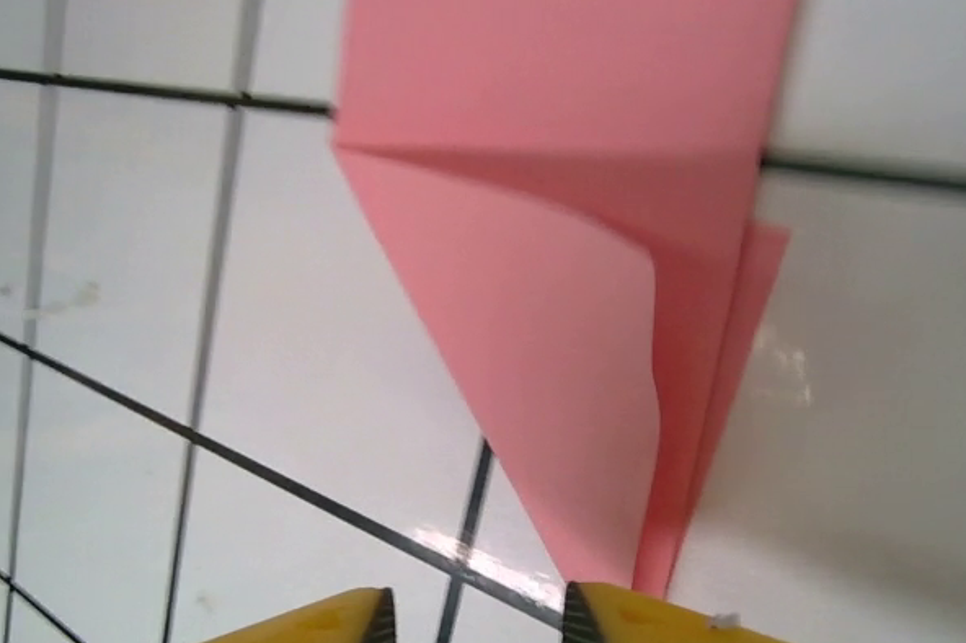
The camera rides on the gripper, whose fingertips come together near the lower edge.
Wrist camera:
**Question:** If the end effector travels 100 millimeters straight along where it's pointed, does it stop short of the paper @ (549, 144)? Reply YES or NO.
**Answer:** NO

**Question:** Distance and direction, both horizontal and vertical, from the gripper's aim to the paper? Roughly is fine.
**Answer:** 15 millimeters to the right, then 56 millimeters up

